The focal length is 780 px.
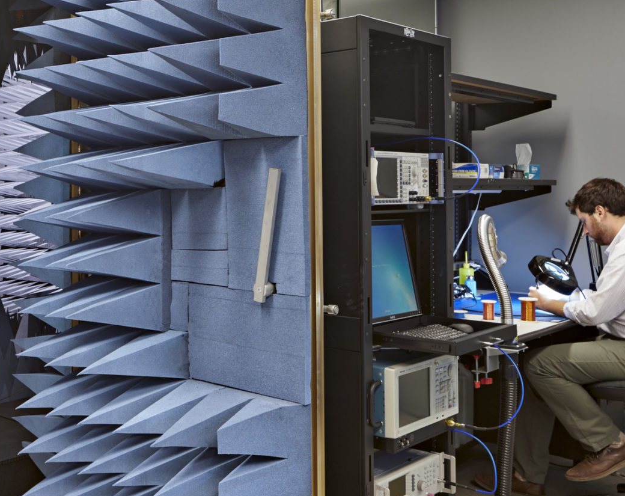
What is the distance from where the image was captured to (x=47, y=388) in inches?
112

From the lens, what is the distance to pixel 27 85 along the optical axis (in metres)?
3.01

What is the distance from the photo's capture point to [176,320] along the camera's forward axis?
106 inches

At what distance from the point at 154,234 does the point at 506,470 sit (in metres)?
1.64

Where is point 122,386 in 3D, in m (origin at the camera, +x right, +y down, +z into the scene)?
(-0.67, 0.49, 2.68)

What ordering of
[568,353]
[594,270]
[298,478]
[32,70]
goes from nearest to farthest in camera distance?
[298,478] → [32,70] → [568,353] → [594,270]

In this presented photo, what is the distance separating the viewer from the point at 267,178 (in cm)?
238

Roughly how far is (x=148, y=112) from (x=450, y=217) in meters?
1.15

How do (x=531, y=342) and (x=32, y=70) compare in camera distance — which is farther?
(x=531, y=342)

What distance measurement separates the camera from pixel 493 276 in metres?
3.09

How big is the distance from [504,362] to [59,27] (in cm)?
204

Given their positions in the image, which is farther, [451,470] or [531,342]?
[531,342]

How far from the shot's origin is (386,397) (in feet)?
8.15

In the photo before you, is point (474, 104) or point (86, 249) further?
point (474, 104)

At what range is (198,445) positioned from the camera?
239 centimetres

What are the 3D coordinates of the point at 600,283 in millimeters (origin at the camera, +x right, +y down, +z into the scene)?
(1363, 175, 3896)

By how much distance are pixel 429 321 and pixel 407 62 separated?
945mm

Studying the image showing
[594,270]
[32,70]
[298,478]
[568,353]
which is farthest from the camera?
[594,270]

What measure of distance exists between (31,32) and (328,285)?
4.52 feet

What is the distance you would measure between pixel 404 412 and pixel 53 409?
1287 millimetres

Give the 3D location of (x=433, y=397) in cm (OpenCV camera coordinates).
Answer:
(41, 52, 272)

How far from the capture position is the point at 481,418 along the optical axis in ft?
15.4

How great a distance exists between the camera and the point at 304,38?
7.58 ft
